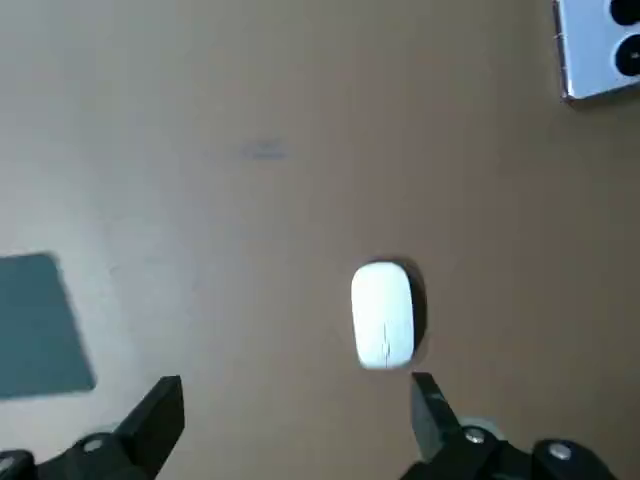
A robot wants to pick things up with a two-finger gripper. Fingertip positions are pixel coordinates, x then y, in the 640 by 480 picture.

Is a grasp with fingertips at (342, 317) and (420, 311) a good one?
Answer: Yes

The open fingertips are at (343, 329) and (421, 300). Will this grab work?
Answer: Yes

